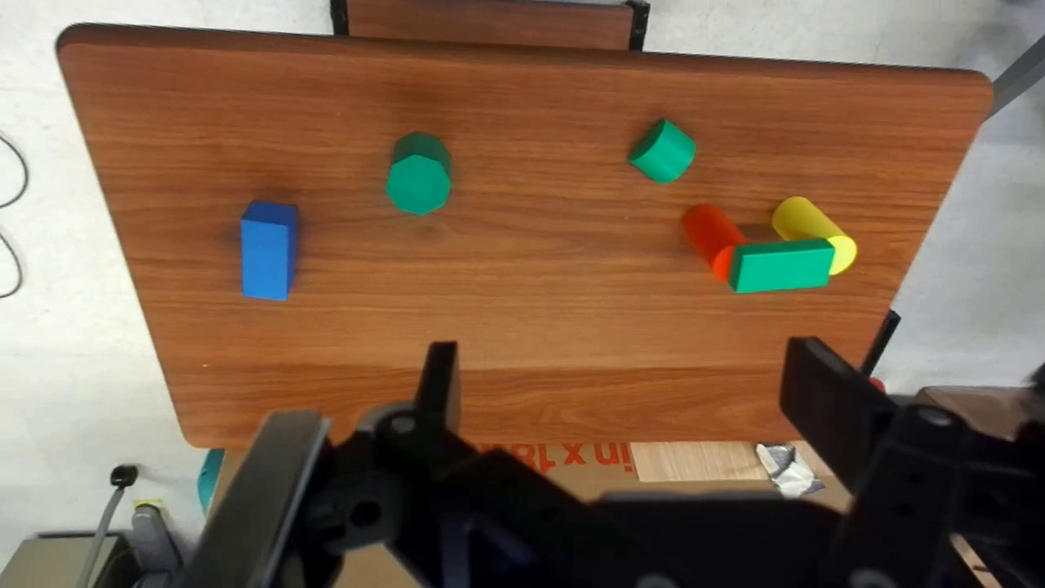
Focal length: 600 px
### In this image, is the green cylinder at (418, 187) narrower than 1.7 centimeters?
No.

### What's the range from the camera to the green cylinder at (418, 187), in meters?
0.366 meters.

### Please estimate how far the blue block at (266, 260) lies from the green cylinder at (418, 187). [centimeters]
11.6 centimeters.

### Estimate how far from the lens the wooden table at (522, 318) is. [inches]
18.9 inches.

